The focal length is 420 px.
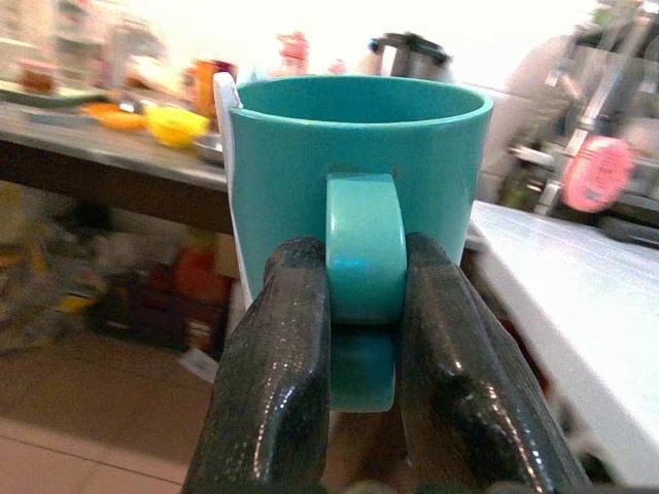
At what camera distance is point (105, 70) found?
1058 millimetres

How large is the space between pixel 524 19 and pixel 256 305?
122.4 centimetres

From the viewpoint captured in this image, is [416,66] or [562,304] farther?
[416,66]

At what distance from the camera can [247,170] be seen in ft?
0.358

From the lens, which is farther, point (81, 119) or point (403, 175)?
point (81, 119)

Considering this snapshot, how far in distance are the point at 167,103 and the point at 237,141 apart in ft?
3.161

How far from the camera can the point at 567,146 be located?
865 millimetres

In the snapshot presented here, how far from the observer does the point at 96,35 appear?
1020 mm

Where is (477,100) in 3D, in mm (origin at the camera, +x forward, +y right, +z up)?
(131, 46, 44)

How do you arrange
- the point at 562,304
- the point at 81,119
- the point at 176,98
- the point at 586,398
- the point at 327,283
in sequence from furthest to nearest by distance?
1. the point at 176,98
2. the point at 81,119
3. the point at 562,304
4. the point at 586,398
5. the point at 327,283

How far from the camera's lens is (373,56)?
1.025 m

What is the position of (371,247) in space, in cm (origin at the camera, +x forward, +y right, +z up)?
(7.9, 0.8, -0.1)

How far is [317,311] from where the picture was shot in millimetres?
67

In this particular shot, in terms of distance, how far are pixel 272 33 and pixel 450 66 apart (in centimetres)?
48.6

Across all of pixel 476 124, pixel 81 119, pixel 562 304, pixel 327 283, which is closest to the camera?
pixel 327 283

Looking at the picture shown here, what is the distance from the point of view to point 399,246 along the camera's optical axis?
0.079 m

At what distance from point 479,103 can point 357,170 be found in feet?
0.192

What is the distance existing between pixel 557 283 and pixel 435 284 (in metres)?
0.509

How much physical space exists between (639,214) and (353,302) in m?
1.013

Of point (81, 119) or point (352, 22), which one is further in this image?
point (352, 22)

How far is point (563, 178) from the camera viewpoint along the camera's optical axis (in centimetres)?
85.4

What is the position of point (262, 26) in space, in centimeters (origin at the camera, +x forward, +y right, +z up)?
(113.3, -18.5, 58.4)

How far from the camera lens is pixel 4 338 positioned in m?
1.136
